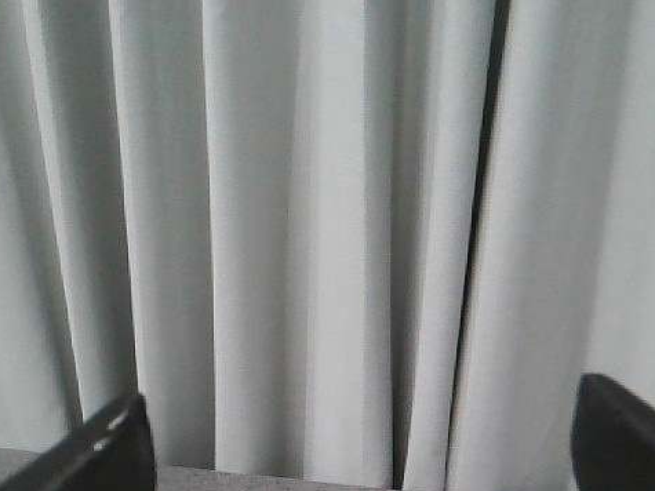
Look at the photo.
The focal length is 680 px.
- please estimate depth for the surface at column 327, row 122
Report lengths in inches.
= 24.7
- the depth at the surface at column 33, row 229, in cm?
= 73.7
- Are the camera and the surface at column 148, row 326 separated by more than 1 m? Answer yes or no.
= No
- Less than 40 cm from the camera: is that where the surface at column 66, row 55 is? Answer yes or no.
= No
